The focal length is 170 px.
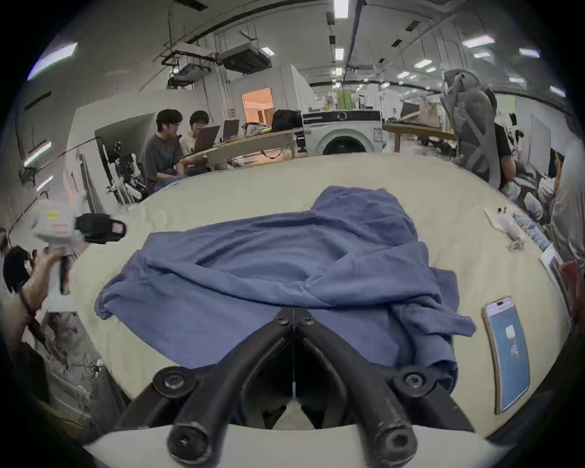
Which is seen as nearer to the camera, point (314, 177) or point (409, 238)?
point (409, 238)

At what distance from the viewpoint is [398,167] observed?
0.586 metres

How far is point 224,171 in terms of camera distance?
102.6 cm

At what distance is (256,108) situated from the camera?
197.53 inches

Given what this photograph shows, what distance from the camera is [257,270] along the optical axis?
238 mm

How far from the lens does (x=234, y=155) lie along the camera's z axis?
1.282 metres

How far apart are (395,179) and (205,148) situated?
4.635 ft

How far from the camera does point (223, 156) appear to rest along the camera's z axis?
1274mm

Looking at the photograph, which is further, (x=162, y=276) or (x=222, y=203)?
(x=222, y=203)

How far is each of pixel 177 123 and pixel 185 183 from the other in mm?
846

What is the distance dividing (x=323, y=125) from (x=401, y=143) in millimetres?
685

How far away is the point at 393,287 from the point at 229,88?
7.230m

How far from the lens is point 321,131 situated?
3.663ft

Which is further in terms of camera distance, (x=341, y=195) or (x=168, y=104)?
(x=168, y=104)

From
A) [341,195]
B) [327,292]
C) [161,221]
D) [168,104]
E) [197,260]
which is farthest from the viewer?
[168,104]

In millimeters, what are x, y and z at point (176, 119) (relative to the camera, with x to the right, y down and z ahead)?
(-1086, -1081, 1151)

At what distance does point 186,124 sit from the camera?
404.3cm

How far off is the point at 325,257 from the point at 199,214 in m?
0.407

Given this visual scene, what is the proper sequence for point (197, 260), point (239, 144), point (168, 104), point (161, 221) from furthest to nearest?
point (168, 104), point (239, 144), point (161, 221), point (197, 260)

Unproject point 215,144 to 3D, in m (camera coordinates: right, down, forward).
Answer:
(-0.700, -0.817, 1.345)

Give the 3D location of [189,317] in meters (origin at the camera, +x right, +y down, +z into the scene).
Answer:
(-0.131, 0.105, 0.178)

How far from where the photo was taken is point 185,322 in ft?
0.565

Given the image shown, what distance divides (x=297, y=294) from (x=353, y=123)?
1.281m
